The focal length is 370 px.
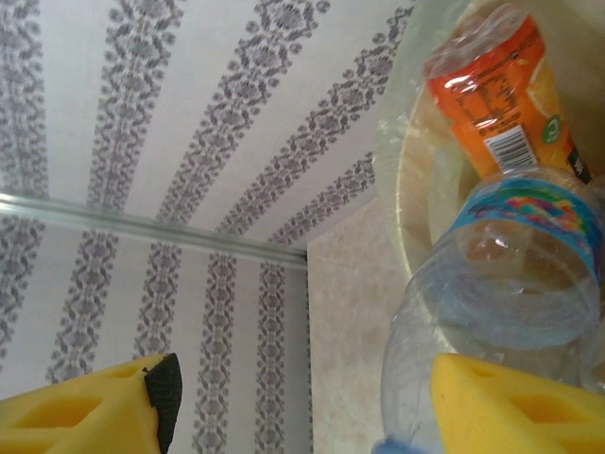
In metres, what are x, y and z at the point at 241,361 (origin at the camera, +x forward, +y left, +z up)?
(0.832, 0.137, -0.293)

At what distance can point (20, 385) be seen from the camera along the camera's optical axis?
2.044 feet

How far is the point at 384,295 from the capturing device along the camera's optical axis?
0.677 metres

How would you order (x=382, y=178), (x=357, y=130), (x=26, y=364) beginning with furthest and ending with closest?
(x=26, y=364), (x=357, y=130), (x=382, y=178)

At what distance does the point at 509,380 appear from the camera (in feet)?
0.243

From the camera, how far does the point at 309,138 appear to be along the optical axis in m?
0.592

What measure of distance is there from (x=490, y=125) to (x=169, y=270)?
754mm

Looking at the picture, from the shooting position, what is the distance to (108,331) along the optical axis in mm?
720

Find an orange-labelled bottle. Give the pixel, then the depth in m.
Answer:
(496, 95), 0.193 m

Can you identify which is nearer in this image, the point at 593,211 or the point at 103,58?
the point at 593,211

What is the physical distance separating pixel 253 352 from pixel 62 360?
1.232ft

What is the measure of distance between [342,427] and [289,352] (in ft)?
0.780

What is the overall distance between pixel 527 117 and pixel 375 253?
0.533 meters

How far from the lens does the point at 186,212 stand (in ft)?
2.608

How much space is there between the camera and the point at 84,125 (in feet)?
1.806

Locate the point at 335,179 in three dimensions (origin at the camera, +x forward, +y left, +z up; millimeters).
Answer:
(696, -60, 97)

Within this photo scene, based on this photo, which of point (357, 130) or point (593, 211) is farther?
point (357, 130)

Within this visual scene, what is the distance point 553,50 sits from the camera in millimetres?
250
